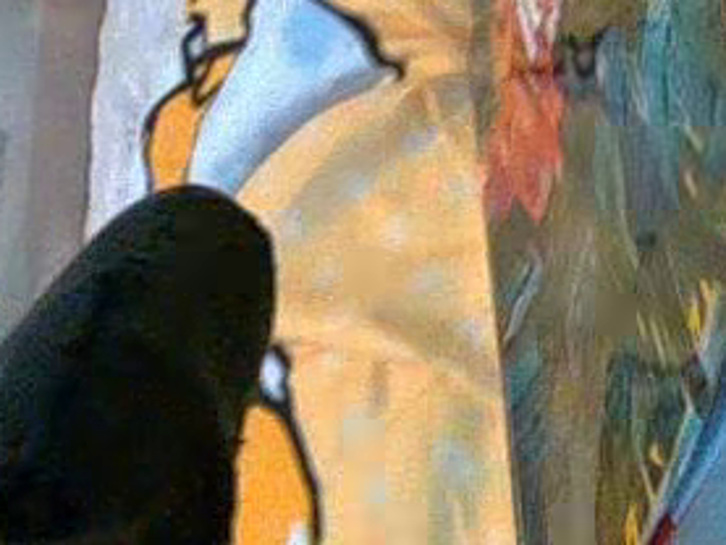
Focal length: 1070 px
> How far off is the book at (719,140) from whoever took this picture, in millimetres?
108 millimetres
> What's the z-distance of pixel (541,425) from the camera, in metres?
0.178 metres
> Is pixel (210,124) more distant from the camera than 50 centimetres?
no
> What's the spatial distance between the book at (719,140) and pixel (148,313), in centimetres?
6.1 centimetres
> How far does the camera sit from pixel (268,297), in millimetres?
100 millimetres
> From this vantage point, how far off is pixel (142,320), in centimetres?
8.1 centimetres
